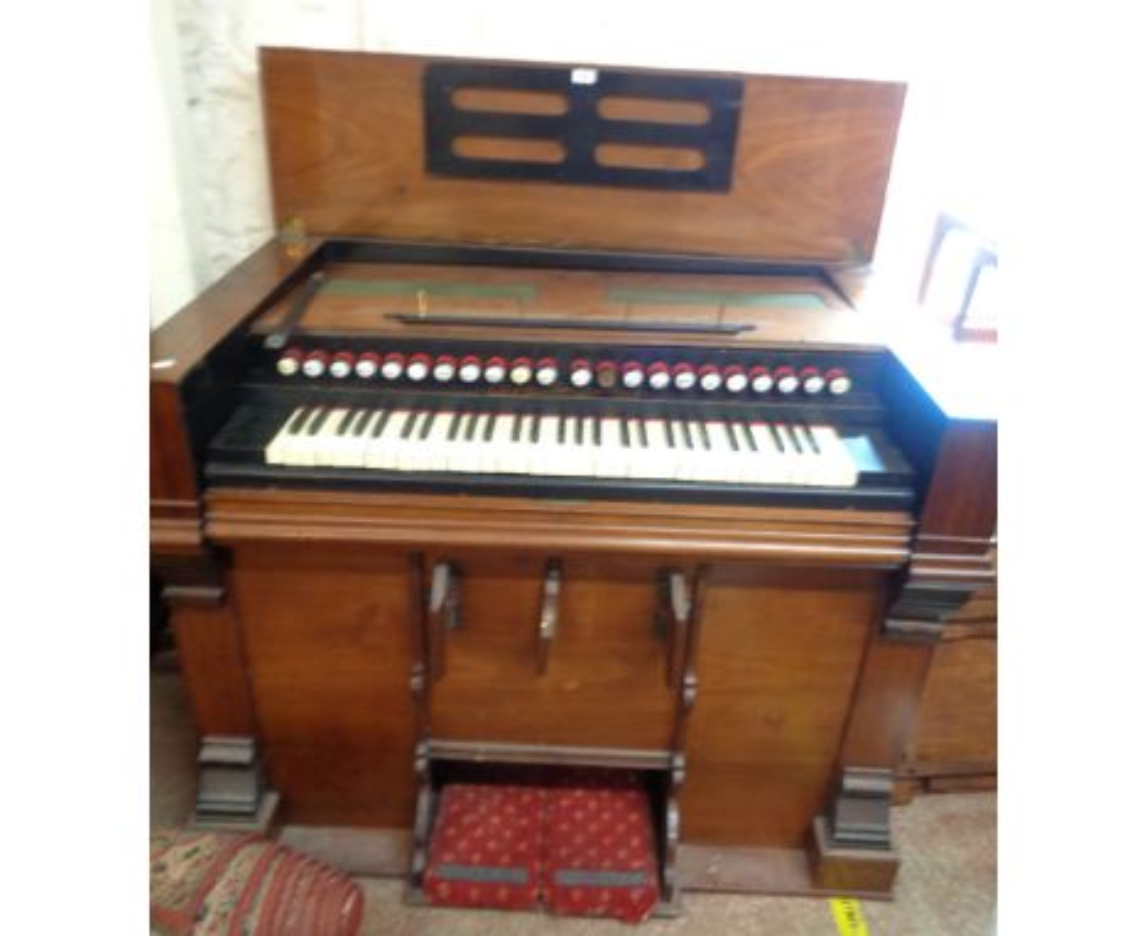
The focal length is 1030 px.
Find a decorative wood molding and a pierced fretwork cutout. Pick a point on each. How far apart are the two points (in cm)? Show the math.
Decorative wood molding: pixel (560, 528), depth ≈ 139.6 cm
Pierced fretwork cutout: pixel (582, 126), depth ≈ 174.5 cm
Offset across the image ≈ 66.2 cm
Depth offset = 174.5 − 139.6 = 34.9 cm
Distance = √(offset across the image² + depth offset²) = √(66.2² + 34.9²) = 74.8 cm
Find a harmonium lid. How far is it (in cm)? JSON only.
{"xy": [579, 158], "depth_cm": 176.8}
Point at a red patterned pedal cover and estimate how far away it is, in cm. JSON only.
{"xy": [601, 853], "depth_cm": 170.8}
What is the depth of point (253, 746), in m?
1.655
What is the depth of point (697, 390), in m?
1.503
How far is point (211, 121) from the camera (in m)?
1.861
